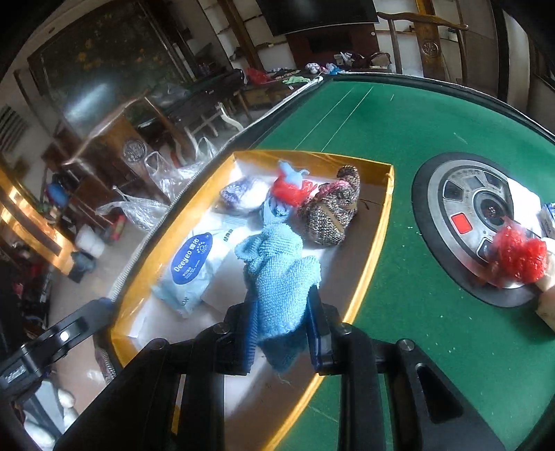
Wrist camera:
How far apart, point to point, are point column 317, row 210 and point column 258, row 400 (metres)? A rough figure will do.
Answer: My estimate is 0.17 m.
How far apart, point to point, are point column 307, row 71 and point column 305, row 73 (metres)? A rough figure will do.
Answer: My estimate is 0.04 m.
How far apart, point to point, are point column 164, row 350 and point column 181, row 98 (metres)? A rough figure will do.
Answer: My estimate is 1.93 m.
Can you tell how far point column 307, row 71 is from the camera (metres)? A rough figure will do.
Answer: The camera is 1.90 m from point column 307, row 71.
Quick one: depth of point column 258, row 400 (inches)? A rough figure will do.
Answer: Point column 258, row 400 sits about 6 in away.
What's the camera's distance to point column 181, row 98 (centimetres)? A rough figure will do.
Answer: 138 cm, roughly.
